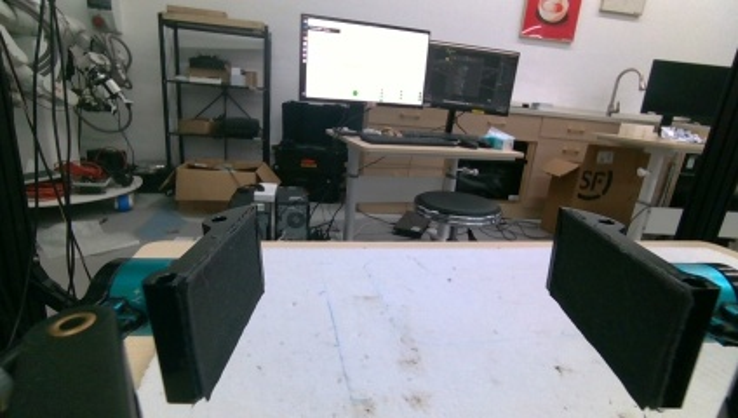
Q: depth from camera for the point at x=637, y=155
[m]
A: 2.40
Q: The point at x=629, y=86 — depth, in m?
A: 3.35
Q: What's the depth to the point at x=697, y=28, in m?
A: 3.34
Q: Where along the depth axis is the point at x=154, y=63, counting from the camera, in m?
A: 2.81
